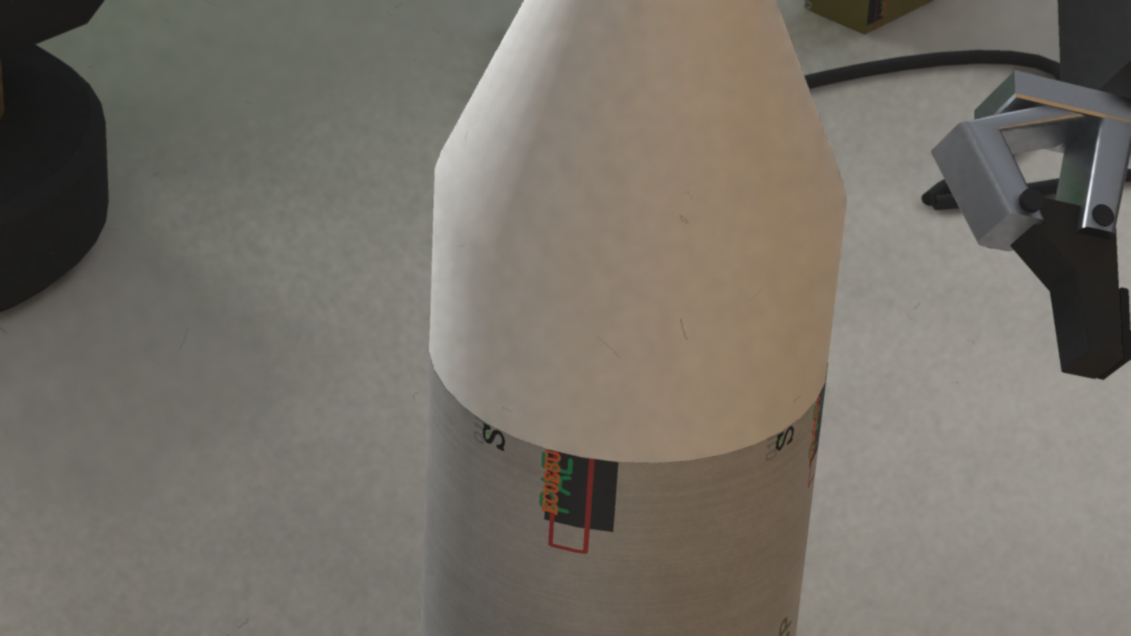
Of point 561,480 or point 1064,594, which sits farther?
point 1064,594

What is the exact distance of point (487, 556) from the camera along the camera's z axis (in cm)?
54.2

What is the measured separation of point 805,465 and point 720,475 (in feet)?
0.085

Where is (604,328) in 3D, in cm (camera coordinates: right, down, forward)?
(0.7, 0.2, 50.5)

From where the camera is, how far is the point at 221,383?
80.2 cm

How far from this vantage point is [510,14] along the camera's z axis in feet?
3.295

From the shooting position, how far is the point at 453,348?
1.736 ft

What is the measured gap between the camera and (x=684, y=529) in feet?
1.735

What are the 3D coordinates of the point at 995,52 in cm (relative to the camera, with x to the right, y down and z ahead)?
(14.7, -9.1, 98.7)

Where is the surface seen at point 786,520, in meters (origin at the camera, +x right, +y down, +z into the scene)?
(0.042, 0.038, 0.545)

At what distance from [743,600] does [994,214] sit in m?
0.087

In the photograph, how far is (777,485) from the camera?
1.761 ft

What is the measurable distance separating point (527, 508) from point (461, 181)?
0.203ft

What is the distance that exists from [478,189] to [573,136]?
0.023 metres

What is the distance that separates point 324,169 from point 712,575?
394 millimetres

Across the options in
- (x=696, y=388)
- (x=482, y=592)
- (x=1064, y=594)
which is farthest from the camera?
(x=1064, y=594)

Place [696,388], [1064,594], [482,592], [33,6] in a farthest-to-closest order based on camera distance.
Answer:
[33,6] > [1064,594] > [482,592] > [696,388]

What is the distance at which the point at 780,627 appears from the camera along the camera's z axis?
56.2 cm

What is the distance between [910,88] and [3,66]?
302 mm

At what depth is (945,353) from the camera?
834 millimetres

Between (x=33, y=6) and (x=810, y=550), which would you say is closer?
(x=810, y=550)

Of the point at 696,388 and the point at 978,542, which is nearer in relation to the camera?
the point at 696,388

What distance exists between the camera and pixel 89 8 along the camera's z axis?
33.17 inches
